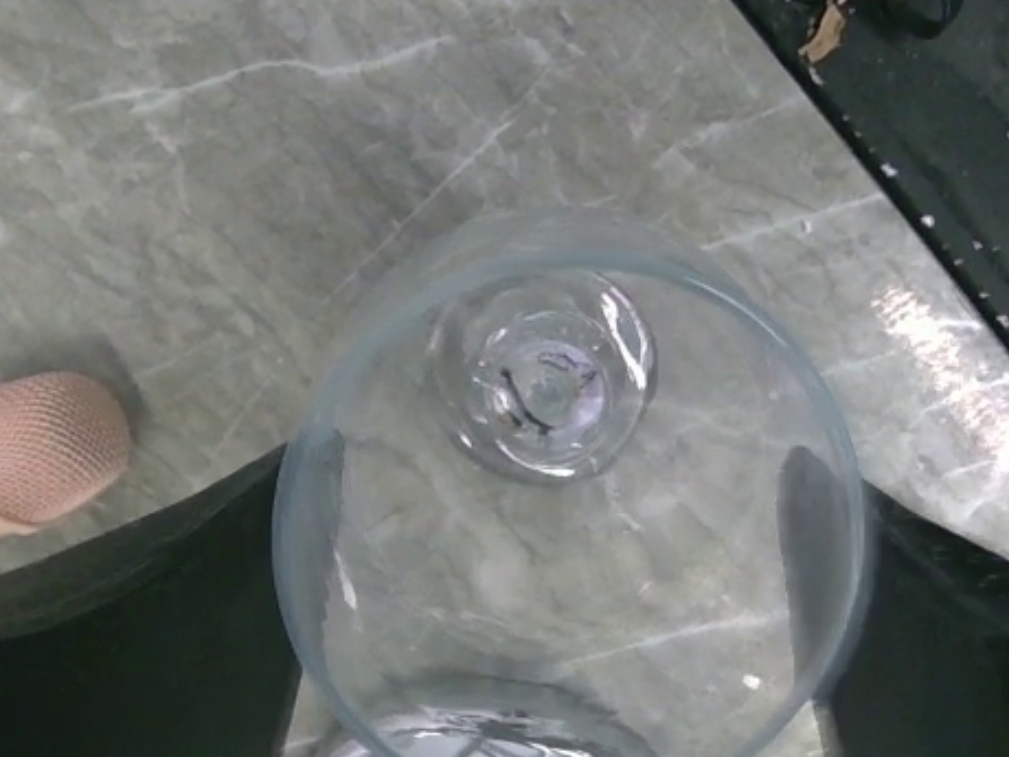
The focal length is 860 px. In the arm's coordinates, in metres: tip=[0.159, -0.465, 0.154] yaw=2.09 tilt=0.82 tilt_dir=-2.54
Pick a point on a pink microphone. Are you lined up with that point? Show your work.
Pink microphone: at (27, 448)
Going straight down, the gripper lands at: (616, 388)
Offset right in the picture ≈ -0.174 m
Offset up in the picture ≈ -0.018 m
Picture right, in the arm's axes = (cos(yaw), sin(yaw)) = (cos(2.09), sin(2.09)) = (-0.496, 0.868)
Picture up, in the arm's axes = (-sin(yaw), cos(yaw)) = (-0.868, -0.496)
Move = offset right × picture right + offset up × picture up = -0.174 × (-0.496, 0.868) + (-0.018) × (-0.868, -0.496) = (0.102, -0.142) m
Target = tip + move = (0.159, -0.465) + (0.102, -0.142) = (0.261, -0.607) m
Length of the move = √(0.102² + (-0.142)²) = 0.175 m
Lined up (within 0.02 m)? 0.175 ≥ 0.02, so no
